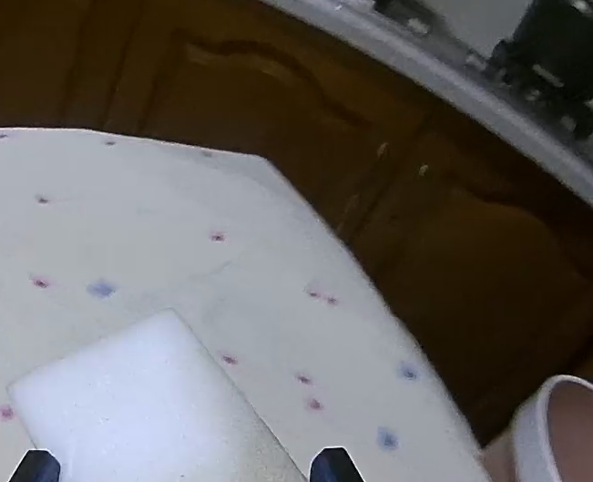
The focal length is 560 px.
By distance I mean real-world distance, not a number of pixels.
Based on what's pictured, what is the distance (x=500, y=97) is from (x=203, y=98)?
473 millimetres

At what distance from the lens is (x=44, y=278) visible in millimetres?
291

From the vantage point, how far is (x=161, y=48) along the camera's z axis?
0.830m

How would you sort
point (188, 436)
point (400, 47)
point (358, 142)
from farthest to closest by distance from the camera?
point (358, 142), point (400, 47), point (188, 436)

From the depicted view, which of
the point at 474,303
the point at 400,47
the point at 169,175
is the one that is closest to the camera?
the point at 169,175

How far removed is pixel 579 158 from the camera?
853mm

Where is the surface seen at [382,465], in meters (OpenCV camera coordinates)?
(0.053, 0.126, 0.304)

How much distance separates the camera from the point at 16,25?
83.4 cm

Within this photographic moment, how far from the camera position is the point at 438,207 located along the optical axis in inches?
34.31

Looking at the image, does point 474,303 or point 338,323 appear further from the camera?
point 474,303

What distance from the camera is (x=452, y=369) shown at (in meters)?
1.011

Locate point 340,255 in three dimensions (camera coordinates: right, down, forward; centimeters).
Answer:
(3.4, 1.1, 44.3)

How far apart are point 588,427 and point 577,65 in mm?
742

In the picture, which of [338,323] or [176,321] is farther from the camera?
[338,323]

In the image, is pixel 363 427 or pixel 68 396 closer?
pixel 68 396

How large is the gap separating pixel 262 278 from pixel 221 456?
26.1 centimetres

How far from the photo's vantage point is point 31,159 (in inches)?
14.44

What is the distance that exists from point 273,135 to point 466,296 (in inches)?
16.42

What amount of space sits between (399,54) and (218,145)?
1.056 feet

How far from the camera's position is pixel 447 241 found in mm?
893

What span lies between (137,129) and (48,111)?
0.170 m

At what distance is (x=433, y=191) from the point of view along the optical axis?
0.863m

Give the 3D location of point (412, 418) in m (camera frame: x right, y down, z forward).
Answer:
(0.077, 0.111, 0.345)
